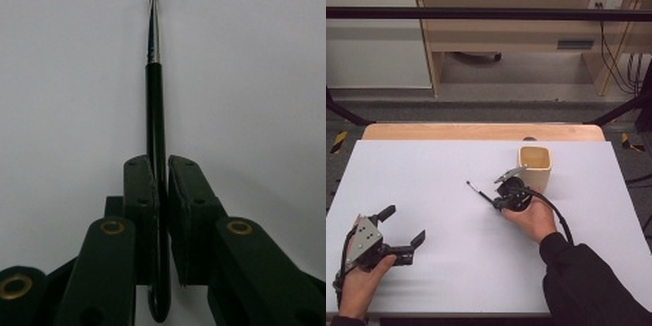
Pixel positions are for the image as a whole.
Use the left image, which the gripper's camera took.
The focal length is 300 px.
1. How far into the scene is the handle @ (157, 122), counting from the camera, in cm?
12.2 cm.
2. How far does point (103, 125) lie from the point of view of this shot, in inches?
5.2 in, roughly.
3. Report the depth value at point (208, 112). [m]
Approximately 0.137 m.
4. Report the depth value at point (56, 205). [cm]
It's roughly 11.9 cm from the lens.
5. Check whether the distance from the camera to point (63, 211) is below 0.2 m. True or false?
true
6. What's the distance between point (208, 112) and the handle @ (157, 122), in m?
Close to 0.028 m.
